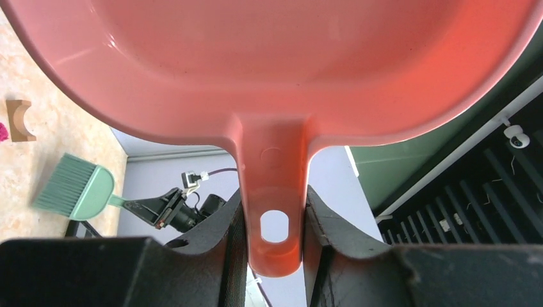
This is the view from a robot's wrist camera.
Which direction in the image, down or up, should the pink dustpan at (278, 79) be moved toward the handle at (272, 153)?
Down.
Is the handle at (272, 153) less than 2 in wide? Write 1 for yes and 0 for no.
1
